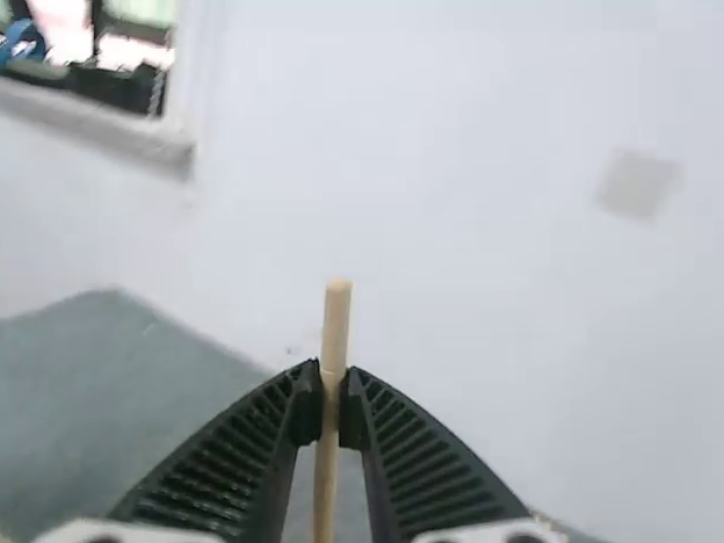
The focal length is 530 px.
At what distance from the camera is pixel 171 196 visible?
2.292ft

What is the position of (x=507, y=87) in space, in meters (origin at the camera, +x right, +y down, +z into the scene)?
(0.132, -0.167, 0.480)

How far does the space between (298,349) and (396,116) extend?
32.0 cm

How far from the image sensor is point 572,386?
1.792 ft

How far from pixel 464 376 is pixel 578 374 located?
11.8 cm

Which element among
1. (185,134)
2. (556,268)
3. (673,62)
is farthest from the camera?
(185,134)

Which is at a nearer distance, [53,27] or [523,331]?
[523,331]

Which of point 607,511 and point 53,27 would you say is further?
point 53,27

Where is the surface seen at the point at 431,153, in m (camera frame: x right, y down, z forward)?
(0.070, -0.119, 0.533)

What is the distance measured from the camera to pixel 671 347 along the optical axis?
0.497 metres

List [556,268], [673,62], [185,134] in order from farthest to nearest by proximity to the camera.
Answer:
[185,134] > [556,268] > [673,62]

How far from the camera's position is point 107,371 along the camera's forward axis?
25.01 inches

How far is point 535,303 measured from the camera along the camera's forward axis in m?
0.537

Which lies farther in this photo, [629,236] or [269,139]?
[269,139]

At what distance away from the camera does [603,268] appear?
500 mm

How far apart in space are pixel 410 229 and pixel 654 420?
30.5cm

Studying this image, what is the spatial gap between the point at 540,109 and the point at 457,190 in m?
0.107

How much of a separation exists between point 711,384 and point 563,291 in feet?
0.502

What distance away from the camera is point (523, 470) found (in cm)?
59.3

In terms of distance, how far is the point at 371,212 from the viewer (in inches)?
22.89

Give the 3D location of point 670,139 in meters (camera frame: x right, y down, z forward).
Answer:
(0.255, -0.109, 0.440)

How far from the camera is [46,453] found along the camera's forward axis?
509mm

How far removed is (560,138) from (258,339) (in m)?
0.446
